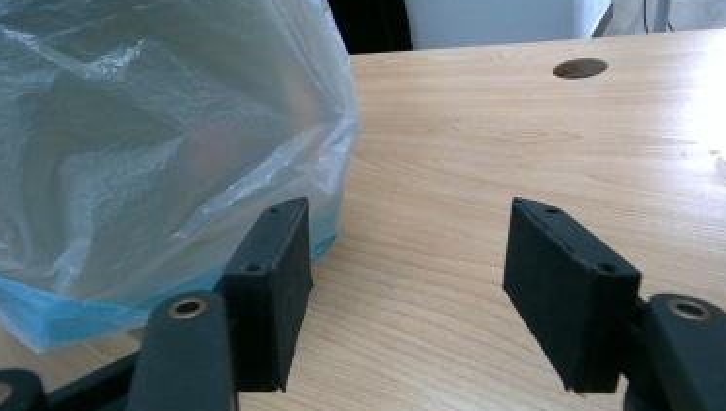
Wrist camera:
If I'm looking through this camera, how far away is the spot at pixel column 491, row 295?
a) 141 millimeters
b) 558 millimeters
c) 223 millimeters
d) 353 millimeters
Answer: c) 223 millimeters
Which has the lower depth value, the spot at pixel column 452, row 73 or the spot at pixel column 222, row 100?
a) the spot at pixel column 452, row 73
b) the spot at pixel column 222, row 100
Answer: b) the spot at pixel column 222, row 100
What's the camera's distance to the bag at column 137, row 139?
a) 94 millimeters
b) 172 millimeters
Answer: b) 172 millimeters
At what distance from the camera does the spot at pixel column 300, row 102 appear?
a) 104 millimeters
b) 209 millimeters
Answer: b) 209 millimeters
